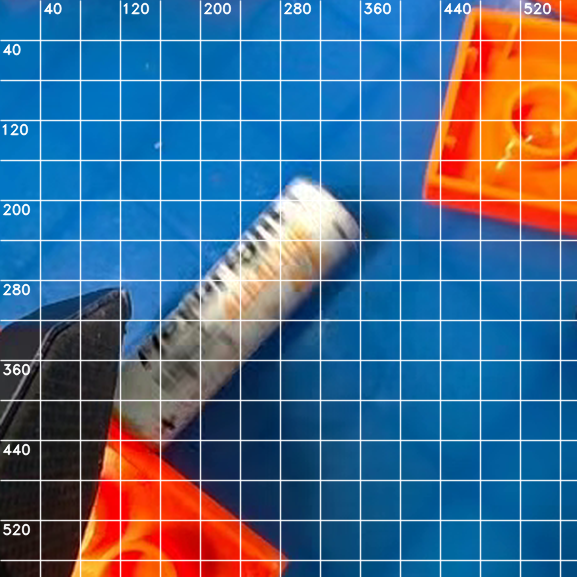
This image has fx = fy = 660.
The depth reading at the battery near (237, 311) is 0.108 meters.
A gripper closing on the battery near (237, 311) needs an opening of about 0.015 meters.
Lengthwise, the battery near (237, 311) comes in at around 0.051 meters.
